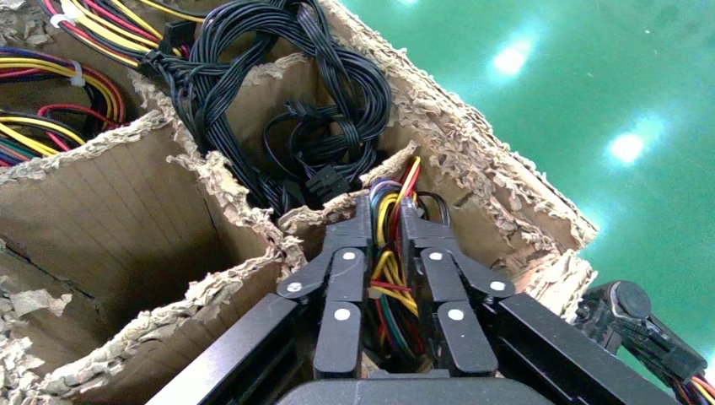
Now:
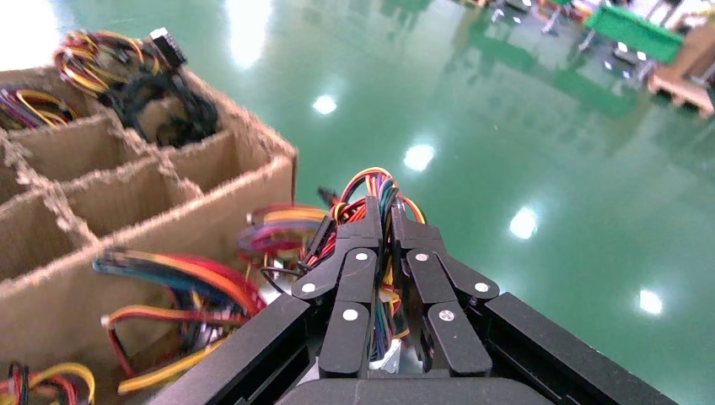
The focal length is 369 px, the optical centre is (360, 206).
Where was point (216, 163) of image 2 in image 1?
hidden
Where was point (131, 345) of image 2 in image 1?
out of view
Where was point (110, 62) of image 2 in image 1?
out of view
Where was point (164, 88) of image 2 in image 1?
[279, 33]
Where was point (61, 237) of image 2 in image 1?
out of view
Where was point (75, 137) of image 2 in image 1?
[100, 175]
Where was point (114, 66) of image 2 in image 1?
out of view
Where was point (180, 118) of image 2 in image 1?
[307, 104]
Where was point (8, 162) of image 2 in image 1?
out of view
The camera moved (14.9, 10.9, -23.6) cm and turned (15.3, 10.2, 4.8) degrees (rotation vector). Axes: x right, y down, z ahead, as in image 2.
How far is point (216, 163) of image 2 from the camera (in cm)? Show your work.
Match in image 1: hidden, so can't triangulate
Depth by eye ≈ 43.1 cm
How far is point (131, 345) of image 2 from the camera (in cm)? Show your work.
Match in image 1: out of view, so can't triangulate
Depth by eye ≈ 32.3 cm
